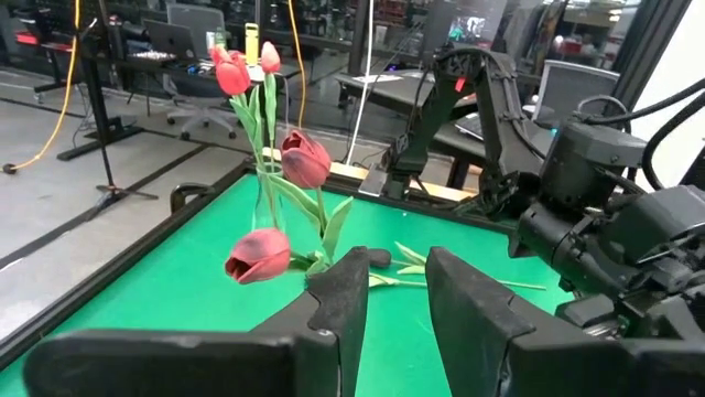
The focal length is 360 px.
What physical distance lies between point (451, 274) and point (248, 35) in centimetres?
242.6

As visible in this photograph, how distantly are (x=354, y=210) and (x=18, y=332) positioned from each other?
1.854ft

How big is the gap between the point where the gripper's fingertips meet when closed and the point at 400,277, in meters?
0.526

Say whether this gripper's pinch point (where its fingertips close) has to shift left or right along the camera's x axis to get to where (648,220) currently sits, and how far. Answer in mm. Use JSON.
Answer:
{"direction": "right", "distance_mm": 196}

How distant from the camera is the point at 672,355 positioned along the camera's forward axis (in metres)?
0.034

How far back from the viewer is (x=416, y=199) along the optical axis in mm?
858

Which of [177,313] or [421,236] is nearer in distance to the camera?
[177,313]

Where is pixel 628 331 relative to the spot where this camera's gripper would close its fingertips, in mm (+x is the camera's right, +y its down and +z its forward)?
(175, 68, 130)

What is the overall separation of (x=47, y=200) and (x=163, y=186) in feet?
1.974

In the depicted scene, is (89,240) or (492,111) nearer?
(492,111)

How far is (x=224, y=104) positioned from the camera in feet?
10.242

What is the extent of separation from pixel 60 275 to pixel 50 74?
3066 millimetres

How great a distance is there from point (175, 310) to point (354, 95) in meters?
1.005

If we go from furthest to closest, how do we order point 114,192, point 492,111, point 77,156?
point 77,156 > point 114,192 > point 492,111

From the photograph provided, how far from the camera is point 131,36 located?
2.051 m

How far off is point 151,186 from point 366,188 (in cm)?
198.0

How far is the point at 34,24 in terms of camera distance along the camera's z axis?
6.018ft

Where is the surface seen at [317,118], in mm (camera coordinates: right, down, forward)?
(-342, -753, 3207)

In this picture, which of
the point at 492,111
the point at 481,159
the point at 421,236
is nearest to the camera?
the point at 492,111

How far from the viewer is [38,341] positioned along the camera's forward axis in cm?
42.8

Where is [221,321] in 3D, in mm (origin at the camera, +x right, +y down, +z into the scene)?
(-184, 163, 488)

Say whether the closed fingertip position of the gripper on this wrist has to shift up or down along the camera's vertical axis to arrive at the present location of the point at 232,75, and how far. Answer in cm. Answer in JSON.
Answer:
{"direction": "up", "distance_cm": 17.6}

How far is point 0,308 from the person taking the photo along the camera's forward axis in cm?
140.2

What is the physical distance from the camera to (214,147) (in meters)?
2.969

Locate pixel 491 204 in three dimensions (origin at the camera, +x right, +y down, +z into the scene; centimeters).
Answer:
(15.2, 0.2, 39.7)

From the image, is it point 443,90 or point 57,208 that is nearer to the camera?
point 443,90

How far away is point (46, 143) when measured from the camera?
2.612 metres
